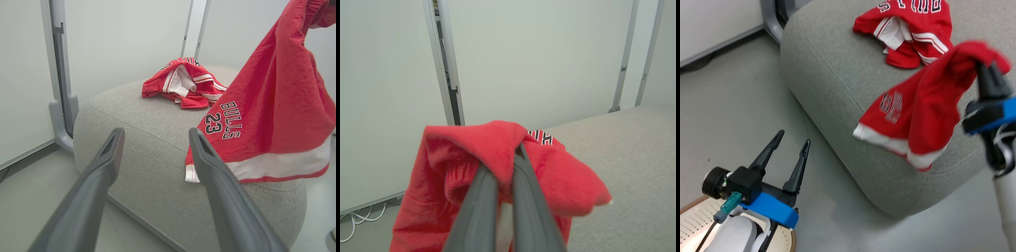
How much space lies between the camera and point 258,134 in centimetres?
24.1

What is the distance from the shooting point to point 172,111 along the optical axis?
0.389 meters

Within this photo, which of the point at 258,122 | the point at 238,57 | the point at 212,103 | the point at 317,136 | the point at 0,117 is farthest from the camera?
the point at 238,57

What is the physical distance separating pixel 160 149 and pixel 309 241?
24.10 inches

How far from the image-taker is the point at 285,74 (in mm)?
191

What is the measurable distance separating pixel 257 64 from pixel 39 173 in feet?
2.458

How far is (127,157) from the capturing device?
360 millimetres

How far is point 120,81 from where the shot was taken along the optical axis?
0.890 meters

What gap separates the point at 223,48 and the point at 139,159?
3.991ft

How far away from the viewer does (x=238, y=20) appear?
112.8 centimetres

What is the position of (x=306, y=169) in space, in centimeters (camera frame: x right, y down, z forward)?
(16.7, 5.2, 20.6)

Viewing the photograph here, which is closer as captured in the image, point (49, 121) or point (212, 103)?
point (212, 103)

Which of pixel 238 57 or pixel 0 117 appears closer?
pixel 0 117

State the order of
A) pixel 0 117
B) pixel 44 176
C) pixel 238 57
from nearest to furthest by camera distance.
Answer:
pixel 0 117 < pixel 44 176 < pixel 238 57

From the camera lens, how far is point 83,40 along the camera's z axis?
2.016 ft

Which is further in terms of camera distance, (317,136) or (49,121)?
(49,121)

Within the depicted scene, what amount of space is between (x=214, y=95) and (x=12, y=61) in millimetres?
562

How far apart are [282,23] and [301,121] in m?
0.111

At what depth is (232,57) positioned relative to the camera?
125.1cm

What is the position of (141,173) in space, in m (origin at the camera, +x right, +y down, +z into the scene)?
(-0.055, 0.099, 0.352)

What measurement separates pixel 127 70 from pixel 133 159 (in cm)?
68.2

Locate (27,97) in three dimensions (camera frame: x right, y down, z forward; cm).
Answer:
(-45.0, -9.1, 51.8)

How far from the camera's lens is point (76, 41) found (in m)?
0.592
